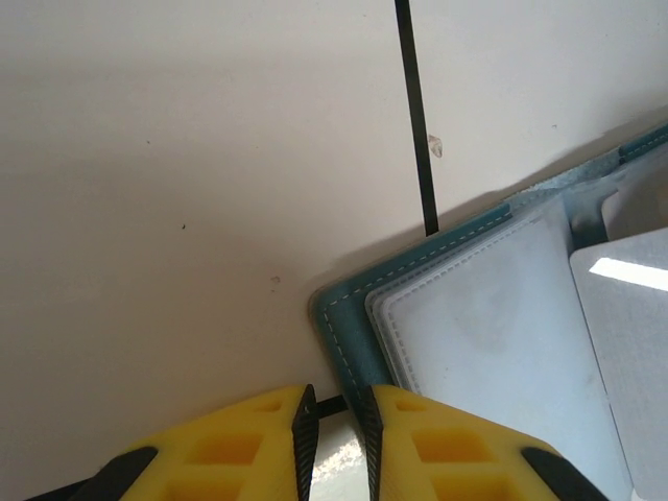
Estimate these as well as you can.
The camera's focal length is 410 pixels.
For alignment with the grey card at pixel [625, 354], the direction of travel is right.
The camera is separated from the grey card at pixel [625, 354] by 4 inches.
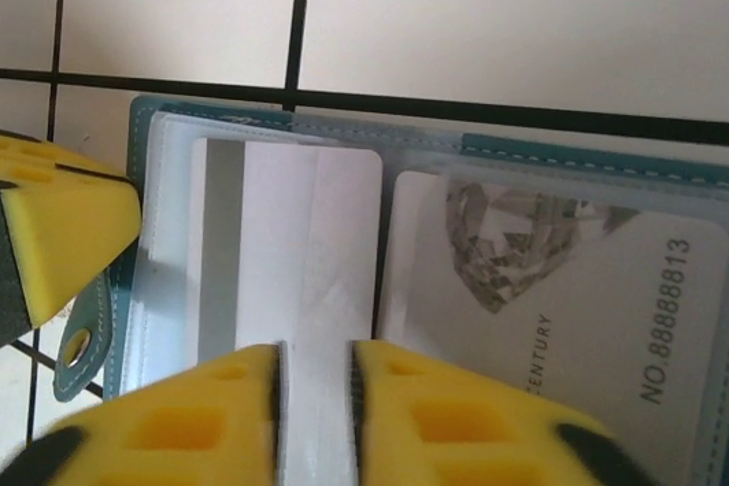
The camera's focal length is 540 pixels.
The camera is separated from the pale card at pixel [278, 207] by 5 inches.
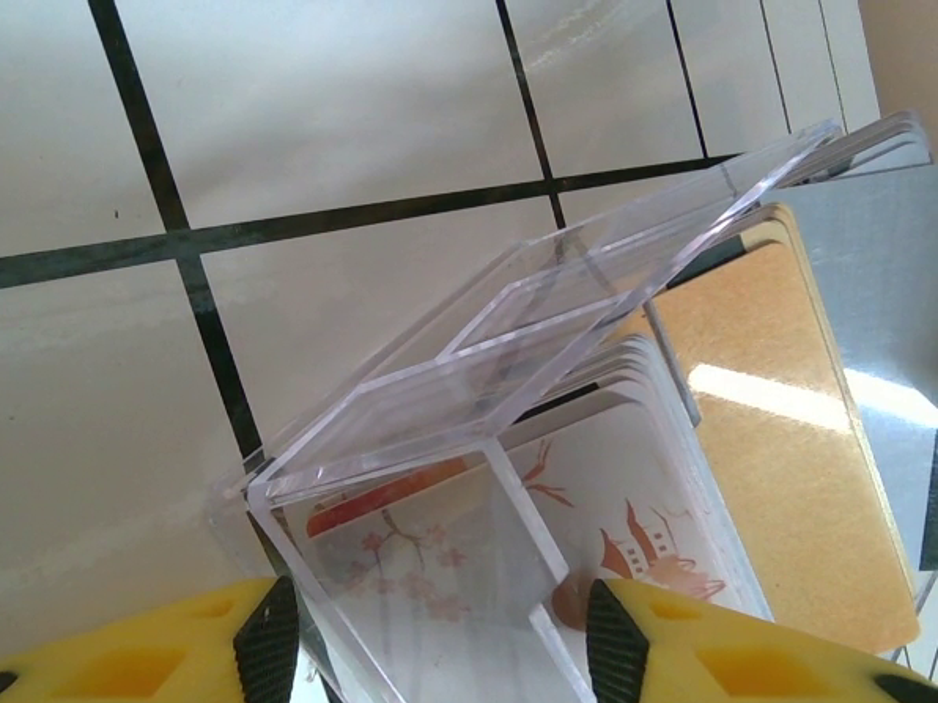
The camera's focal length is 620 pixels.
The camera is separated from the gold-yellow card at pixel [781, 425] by 4 inches.
